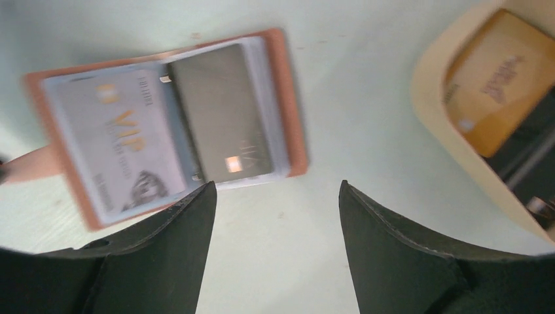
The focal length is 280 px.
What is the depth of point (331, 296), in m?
0.249
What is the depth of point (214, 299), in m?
0.241
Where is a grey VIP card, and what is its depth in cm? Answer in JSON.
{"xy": [211, 78], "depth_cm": 17.6}
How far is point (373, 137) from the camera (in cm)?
21.5
